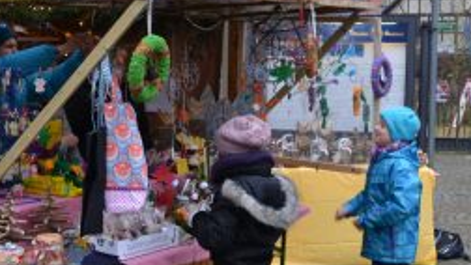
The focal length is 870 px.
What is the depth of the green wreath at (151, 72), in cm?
426.4
